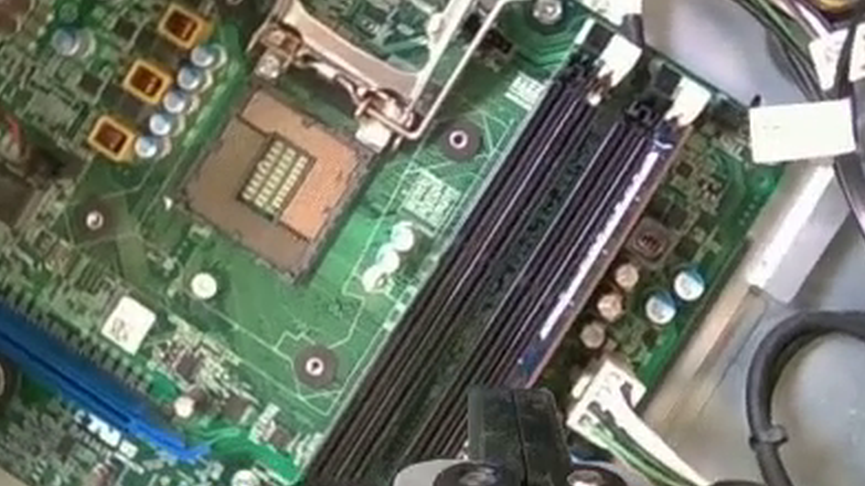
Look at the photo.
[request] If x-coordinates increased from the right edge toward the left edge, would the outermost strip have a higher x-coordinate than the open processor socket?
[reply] no
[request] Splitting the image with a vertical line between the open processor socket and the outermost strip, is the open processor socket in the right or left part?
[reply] left
